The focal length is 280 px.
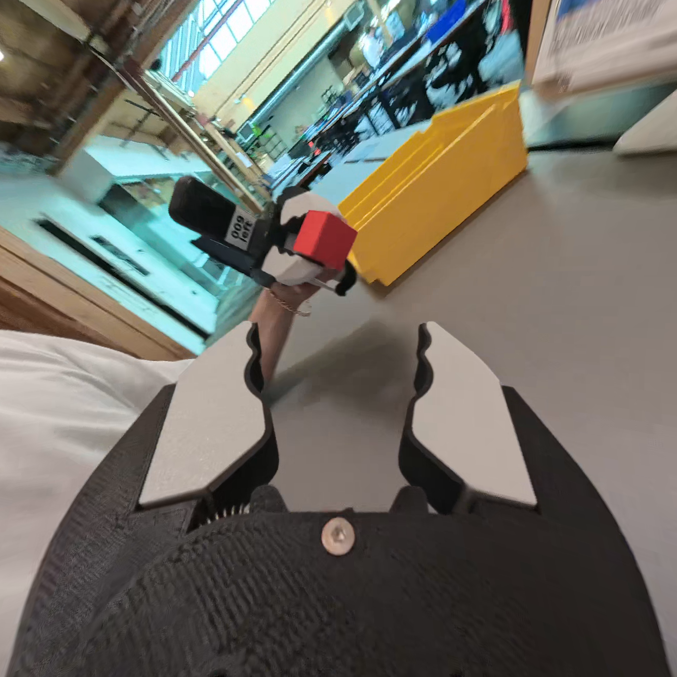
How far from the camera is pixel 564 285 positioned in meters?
0.255

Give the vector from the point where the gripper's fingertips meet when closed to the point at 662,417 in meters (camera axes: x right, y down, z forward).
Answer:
(0.185, 0.053, 0.017)

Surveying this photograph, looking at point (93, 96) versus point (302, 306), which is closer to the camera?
point (302, 306)

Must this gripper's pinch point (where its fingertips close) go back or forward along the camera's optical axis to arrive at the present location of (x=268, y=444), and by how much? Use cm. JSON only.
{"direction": "back", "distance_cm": 7.3}

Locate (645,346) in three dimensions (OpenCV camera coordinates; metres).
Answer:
(0.203, 0.005, 0.188)

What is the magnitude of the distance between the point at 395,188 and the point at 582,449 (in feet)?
1.733

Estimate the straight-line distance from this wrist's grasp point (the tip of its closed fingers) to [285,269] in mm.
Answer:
112

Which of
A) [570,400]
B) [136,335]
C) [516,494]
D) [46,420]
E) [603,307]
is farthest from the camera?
[136,335]

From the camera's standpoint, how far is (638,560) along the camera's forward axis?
5.38 inches

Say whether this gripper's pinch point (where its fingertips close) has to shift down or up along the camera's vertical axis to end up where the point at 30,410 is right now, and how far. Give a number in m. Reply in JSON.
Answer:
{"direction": "down", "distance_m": 0.073}

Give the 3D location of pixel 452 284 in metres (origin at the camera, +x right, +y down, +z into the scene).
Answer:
(0.142, -0.068, 0.352)

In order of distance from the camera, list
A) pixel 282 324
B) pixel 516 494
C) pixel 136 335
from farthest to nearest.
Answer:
pixel 136 335, pixel 282 324, pixel 516 494

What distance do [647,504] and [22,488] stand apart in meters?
0.414

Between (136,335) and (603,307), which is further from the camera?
(136,335)

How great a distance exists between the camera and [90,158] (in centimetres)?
416.3

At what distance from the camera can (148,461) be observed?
0.066m

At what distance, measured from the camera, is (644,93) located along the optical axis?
13.68 inches

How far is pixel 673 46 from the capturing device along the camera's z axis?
0.635 ft

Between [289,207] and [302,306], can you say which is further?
[302,306]

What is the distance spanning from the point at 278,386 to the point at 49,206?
513.7cm

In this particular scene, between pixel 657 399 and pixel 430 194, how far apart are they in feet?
1.056

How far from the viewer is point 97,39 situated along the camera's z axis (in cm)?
337.5

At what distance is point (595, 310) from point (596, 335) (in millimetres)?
24

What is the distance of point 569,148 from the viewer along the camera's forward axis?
38.9 cm

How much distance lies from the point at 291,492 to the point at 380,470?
0.374ft

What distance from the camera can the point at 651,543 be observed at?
13.8 cm

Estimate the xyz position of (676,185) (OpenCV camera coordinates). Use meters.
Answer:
(0.293, -0.133, 0.246)
